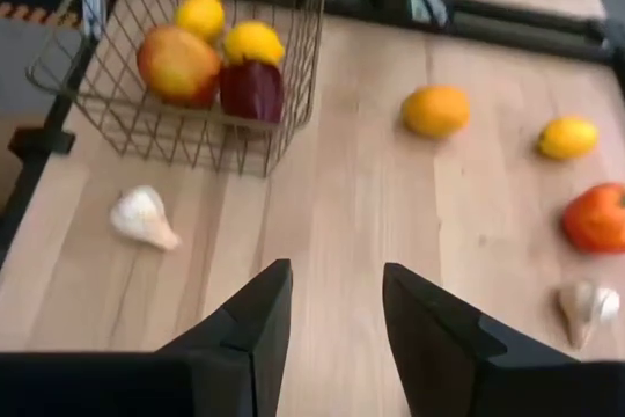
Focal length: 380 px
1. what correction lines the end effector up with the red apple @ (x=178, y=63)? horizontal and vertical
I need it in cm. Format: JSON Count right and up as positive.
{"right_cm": -14, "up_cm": 6}
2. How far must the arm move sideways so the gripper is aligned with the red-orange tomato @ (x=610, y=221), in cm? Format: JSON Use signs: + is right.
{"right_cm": 30}
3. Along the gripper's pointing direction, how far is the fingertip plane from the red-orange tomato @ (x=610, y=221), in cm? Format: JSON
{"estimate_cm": 26}
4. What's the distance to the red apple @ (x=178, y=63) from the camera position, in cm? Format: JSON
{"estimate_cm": 38}
